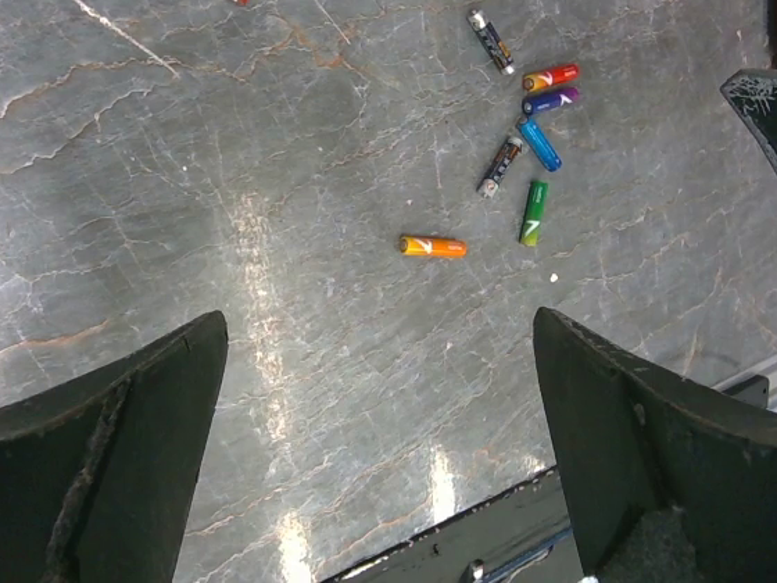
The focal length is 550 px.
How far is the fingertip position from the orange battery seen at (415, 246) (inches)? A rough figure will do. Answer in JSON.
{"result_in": 7}
